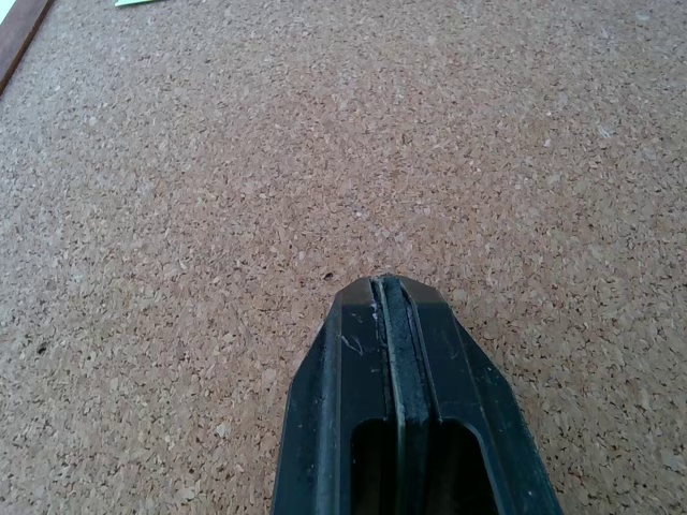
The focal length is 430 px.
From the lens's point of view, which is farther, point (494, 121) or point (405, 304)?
point (494, 121)

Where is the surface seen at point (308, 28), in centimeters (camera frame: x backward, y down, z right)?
(-16.9, -9.5, -1.3)

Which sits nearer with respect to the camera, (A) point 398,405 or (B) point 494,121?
(A) point 398,405

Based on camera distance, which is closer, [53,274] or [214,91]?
[53,274]

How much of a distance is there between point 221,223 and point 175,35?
0.347 ft

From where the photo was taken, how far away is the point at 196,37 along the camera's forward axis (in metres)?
0.176

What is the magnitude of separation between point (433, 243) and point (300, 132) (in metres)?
0.061

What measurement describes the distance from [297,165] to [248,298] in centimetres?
4.7

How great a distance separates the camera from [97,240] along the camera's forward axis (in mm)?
130

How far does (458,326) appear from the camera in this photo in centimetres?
7.6

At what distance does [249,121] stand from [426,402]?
12.0 cm

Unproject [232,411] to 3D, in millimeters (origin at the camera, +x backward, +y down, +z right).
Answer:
(-100, 35, -26)

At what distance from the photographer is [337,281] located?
11.3 cm

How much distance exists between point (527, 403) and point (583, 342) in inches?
0.80

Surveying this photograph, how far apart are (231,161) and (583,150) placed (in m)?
0.109

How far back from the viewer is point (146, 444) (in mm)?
98

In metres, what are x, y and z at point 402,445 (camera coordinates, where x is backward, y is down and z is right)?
(-0.060, 0.026, 0.009)

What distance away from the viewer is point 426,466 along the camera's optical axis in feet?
0.200

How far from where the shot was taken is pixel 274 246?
12.1 centimetres

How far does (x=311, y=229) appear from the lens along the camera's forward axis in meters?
0.122

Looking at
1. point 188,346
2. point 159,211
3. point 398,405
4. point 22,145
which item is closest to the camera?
point 398,405

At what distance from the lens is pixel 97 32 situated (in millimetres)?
188

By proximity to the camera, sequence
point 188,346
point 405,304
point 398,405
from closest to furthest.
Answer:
point 398,405 → point 405,304 → point 188,346
